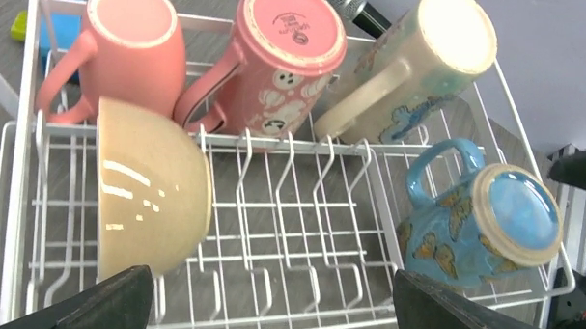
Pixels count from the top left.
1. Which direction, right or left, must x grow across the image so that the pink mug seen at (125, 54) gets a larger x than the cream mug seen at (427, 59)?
left
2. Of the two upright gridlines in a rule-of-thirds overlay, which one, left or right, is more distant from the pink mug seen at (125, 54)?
right
